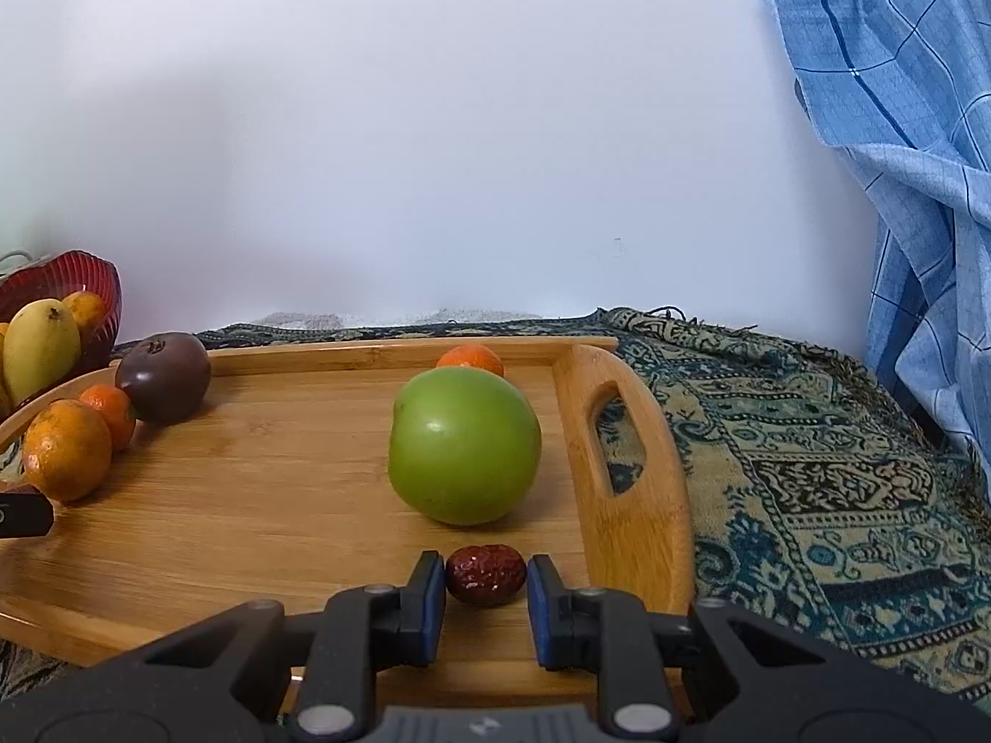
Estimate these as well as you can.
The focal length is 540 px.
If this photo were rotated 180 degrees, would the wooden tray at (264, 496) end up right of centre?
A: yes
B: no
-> A: yes
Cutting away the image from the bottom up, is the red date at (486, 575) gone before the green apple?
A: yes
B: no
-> A: yes
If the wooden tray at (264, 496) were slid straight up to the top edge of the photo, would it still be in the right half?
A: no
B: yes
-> A: no
